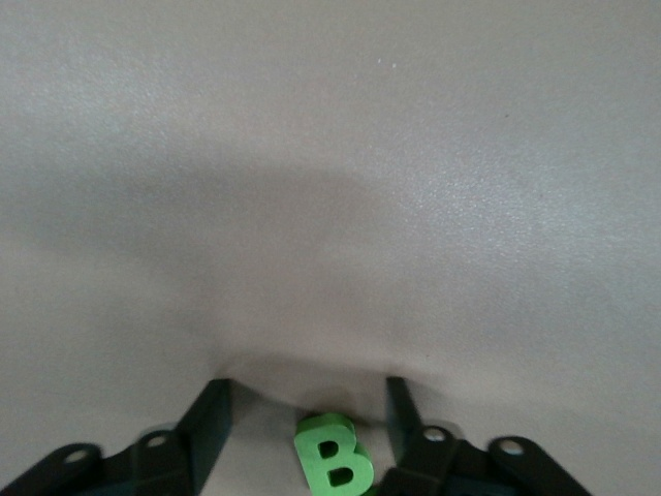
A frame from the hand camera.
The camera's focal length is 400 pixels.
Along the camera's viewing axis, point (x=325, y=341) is 5.9 inches out.
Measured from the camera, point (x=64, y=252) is 5.7 inches away.
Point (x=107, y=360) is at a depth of 5.9 inches.
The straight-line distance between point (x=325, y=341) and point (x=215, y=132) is 3.4 inches.
